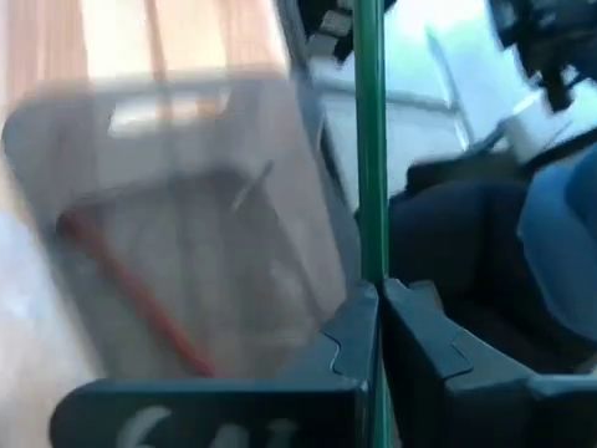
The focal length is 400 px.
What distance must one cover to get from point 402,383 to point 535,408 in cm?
4.9

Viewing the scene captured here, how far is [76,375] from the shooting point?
0.194 m

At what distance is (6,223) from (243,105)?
0.153 metres

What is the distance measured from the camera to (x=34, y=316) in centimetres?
19.5

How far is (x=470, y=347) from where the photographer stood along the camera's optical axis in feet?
0.213

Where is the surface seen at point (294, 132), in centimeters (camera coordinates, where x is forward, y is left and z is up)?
(29.6, 0.2, 6.7)

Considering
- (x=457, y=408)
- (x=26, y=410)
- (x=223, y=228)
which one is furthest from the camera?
(x=223, y=228)

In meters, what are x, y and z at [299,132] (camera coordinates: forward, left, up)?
(0.298, -0.001, 0.067)

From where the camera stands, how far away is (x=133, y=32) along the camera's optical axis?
10.54 inches

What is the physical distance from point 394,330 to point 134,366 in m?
0.164

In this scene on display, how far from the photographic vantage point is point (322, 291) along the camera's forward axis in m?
0.264

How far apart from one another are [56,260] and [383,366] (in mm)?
178

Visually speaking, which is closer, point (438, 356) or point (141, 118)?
point (438, 356)

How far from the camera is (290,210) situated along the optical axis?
27.4cm

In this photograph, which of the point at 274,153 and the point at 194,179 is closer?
the point at 194,179

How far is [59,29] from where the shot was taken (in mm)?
246

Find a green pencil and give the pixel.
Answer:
(368,137)

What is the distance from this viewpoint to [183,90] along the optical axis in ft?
0.884
